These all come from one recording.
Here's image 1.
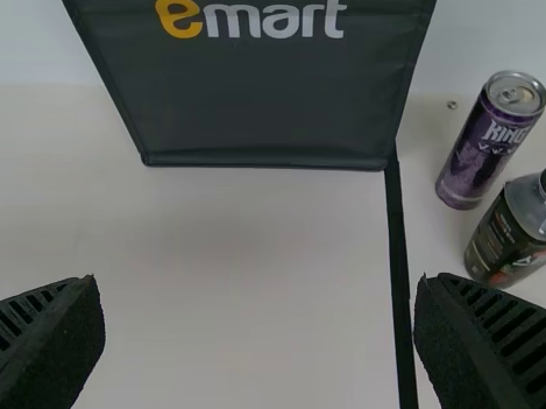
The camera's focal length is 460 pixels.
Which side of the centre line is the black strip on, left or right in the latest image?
right
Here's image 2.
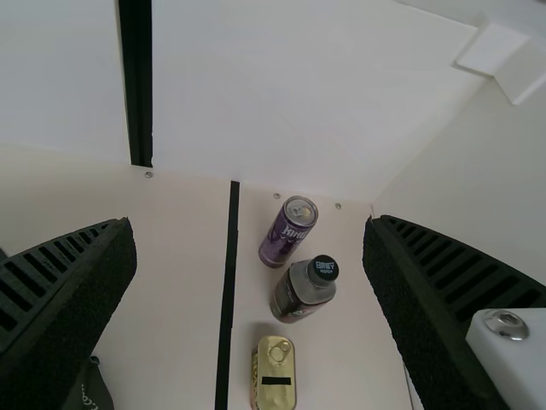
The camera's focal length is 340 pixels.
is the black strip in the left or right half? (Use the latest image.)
left
